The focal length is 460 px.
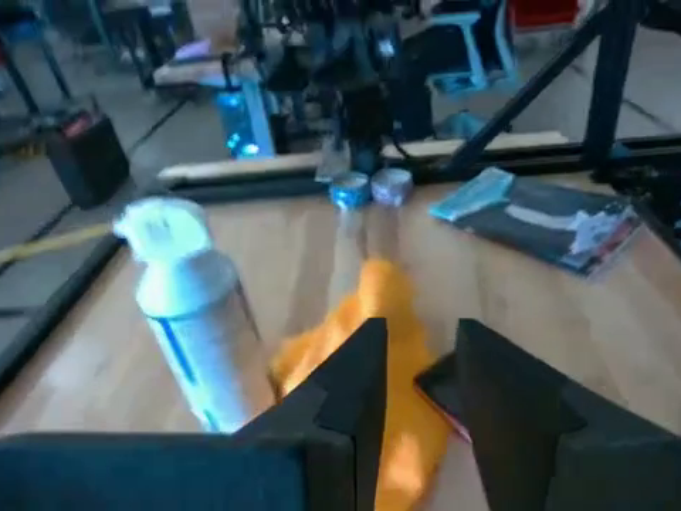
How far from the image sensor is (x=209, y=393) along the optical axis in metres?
0.365

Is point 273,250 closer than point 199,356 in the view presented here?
No

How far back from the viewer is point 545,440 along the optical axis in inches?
2.41

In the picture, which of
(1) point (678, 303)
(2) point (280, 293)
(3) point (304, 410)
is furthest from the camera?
(2) point (280, 293)

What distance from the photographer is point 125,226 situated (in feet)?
0.995

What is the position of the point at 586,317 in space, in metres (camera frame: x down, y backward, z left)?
(0.066, -0.468, -0.264)

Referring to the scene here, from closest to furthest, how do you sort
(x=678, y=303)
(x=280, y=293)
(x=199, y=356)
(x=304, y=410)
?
(x=304, y=410), (x=199, y=356), (x=678, y=303), (x=280, y=293)

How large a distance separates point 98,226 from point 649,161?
2.788m

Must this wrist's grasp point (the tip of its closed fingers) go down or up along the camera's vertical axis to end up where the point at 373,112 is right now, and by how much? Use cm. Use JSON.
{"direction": "up", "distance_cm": 22.7}

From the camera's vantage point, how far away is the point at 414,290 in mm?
550

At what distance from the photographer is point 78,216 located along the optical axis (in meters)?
2.889

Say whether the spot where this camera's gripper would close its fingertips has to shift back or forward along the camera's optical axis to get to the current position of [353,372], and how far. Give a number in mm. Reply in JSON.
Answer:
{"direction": "back", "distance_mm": 33}

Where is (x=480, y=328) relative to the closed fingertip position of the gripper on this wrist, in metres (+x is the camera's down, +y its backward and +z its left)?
(-0.004, 0.012, -0.010)

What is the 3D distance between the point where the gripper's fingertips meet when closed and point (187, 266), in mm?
237

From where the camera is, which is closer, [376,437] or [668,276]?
[376,437]

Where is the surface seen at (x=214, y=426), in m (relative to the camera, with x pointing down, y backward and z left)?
(0.144, -0.394, 0.105)

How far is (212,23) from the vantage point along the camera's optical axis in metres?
2.551

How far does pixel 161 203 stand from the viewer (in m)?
0.312

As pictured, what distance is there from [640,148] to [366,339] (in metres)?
0.814

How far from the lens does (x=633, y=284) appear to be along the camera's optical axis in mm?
496

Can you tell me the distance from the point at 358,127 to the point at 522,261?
308 millimetres

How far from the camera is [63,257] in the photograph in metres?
2.536

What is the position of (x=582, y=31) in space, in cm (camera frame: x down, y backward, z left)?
(-31.4, -61.4, -33.9)

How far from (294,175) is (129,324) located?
38.6 cm

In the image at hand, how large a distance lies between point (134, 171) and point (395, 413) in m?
3.128

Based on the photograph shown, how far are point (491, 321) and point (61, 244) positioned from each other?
2740 millimetres
